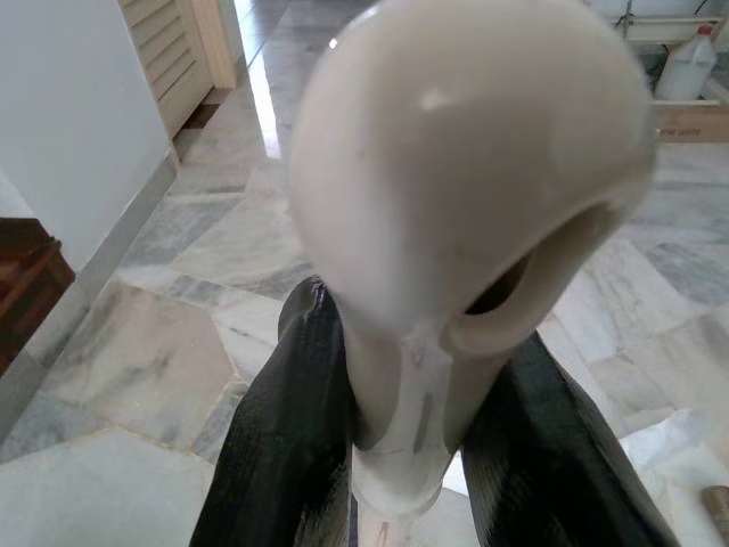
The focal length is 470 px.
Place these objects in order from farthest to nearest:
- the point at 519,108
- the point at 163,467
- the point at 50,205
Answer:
1. the point at 50,205
2. the point at 163,467
3. the point at 519,108

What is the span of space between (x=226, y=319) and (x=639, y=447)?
0.858 meters

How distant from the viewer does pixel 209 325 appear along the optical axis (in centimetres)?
103.5

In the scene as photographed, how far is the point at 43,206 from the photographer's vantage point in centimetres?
97.8

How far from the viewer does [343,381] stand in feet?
0.208

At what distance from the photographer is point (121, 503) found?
810mm

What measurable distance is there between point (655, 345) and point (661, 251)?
0.326m

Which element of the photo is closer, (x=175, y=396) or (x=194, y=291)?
(x=175, y=396)

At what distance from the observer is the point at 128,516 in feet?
2.615

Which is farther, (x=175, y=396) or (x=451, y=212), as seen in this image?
(x=175, y=396)

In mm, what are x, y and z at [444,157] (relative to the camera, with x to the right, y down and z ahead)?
(9, -15, 57)

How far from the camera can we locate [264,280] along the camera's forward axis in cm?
111.7

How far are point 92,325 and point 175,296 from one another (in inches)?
7.50

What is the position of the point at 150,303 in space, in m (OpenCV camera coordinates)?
(-0.523, 0.065, 1.095)

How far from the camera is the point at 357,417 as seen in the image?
2.83 inches

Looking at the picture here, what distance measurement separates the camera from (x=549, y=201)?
60 mm

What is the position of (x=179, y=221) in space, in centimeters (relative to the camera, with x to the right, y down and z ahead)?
(-54.4, -15.5, 131.0)

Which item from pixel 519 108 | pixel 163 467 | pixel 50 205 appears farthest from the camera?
pixel 50 205

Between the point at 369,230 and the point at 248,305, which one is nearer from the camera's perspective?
the point at 369,230

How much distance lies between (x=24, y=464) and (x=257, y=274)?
58.1cm

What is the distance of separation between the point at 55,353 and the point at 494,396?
1.183 m

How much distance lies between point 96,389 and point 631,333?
1131mm

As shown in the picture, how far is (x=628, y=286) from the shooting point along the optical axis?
1.094 meters
